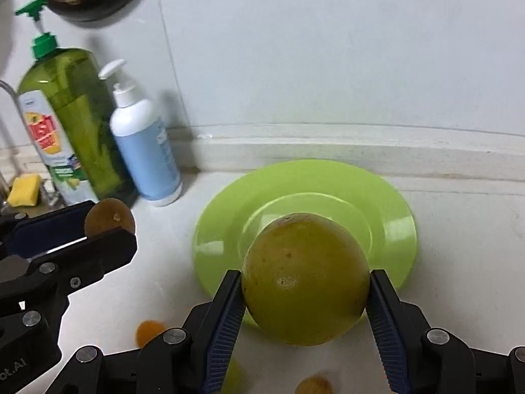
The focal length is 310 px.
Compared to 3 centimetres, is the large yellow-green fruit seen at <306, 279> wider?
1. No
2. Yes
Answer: 2
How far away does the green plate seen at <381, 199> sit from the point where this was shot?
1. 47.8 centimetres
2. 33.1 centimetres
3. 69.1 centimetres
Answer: 2
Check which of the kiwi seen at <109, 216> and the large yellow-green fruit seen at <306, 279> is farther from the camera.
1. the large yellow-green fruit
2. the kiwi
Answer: 2
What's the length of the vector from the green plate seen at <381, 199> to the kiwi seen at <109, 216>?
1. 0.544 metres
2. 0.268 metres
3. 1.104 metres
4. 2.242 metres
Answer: 2
